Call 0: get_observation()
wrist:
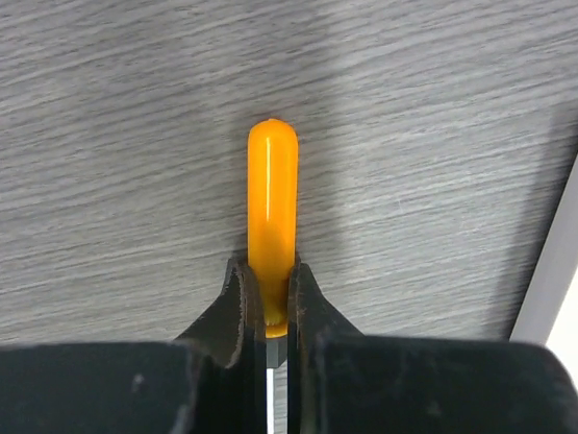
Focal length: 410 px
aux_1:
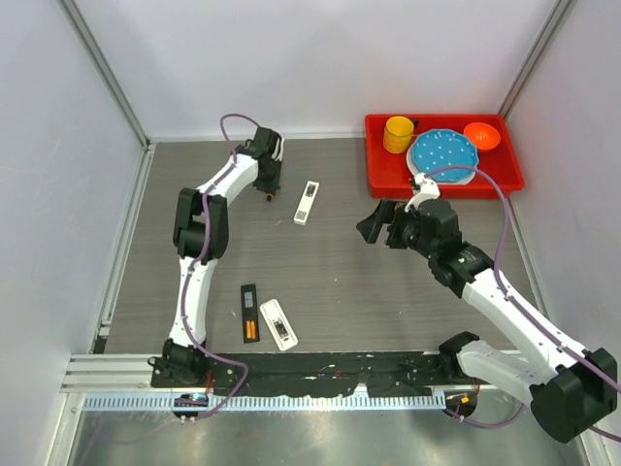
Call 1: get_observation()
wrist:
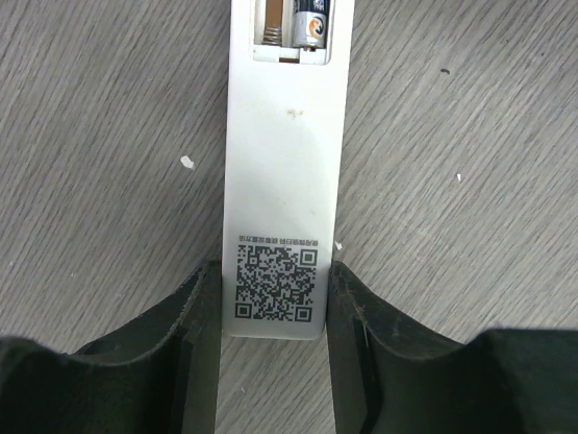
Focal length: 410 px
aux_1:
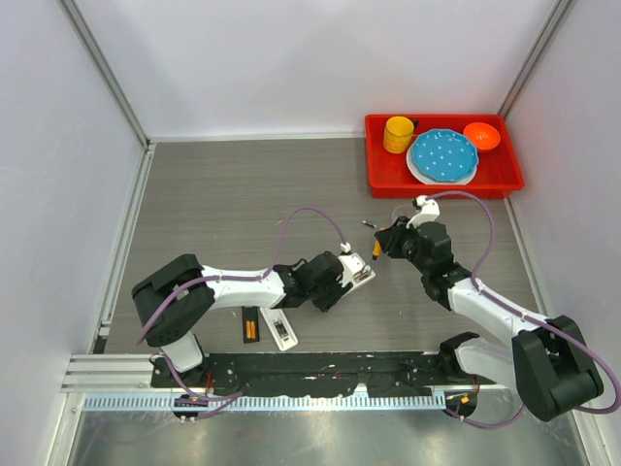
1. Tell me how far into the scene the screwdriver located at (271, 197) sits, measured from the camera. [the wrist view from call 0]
Looking through the camera, the screwdriver located at (271, 197) is about 124 millimeters away.
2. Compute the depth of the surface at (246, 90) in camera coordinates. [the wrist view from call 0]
The image puts the surface at (246, 90) at a depth of 128 millimeters.
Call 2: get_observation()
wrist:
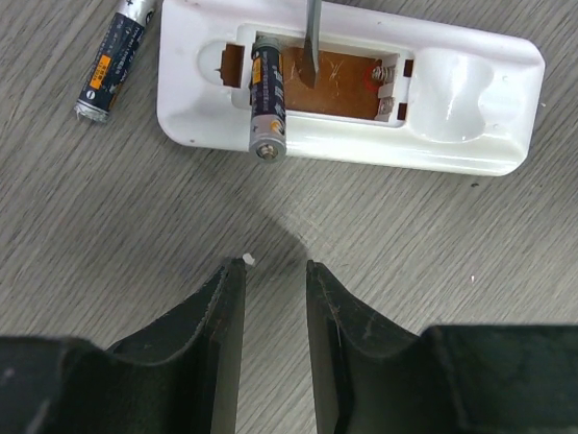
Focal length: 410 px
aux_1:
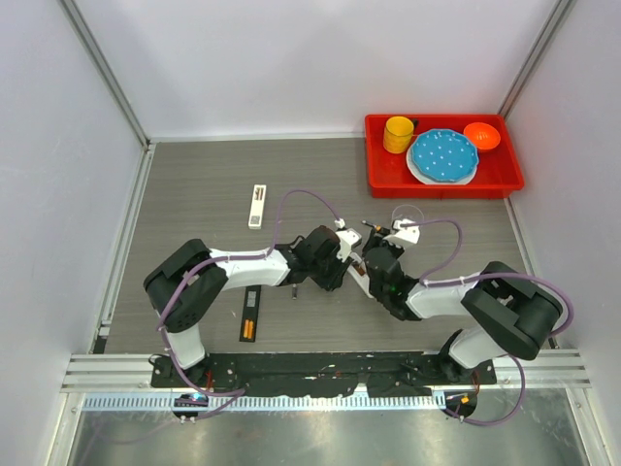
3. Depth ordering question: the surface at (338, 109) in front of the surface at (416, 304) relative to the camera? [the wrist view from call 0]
yes
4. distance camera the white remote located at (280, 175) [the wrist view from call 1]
Relative to the camera, the white remote located at (280, 175) sits at a depth of 126 millimeters.
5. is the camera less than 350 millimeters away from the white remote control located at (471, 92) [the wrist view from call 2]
yes
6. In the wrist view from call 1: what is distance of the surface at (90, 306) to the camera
The scene depth at the surface at (90, 306) is 153 millimeters.
